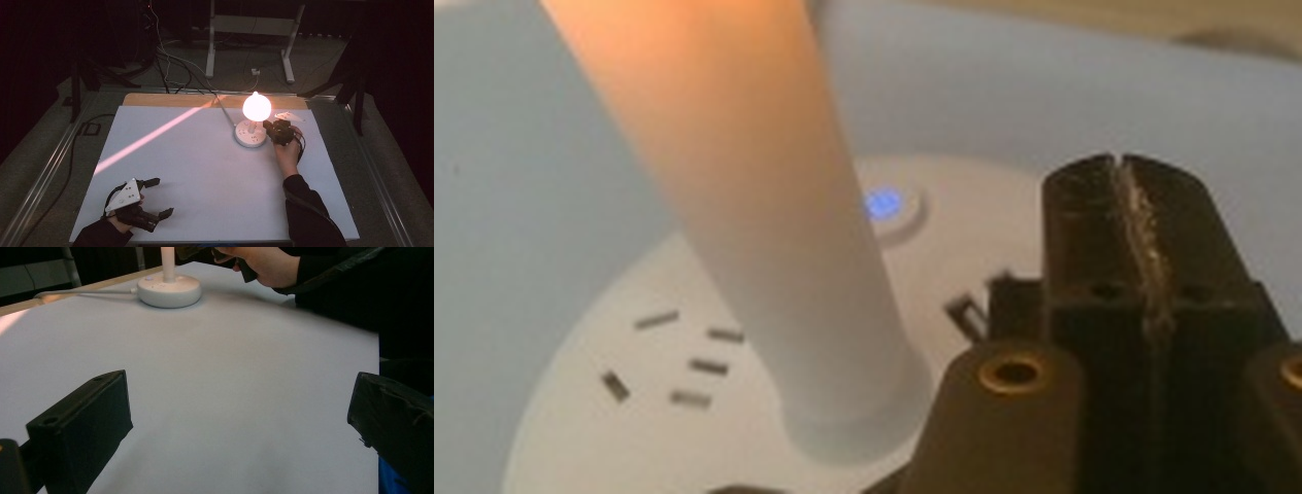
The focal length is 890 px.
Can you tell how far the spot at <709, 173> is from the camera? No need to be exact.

4 inches, roughly.

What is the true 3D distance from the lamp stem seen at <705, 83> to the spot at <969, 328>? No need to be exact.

Looks like 3 inches.

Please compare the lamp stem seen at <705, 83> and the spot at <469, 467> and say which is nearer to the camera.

the lamp stem seen at <705, 83>

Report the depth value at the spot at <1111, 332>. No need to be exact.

Looks like 3 inches.

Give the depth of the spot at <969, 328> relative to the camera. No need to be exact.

Estimated at 6 inches.

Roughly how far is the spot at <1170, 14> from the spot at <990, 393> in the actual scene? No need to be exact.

Just about 10 inches.

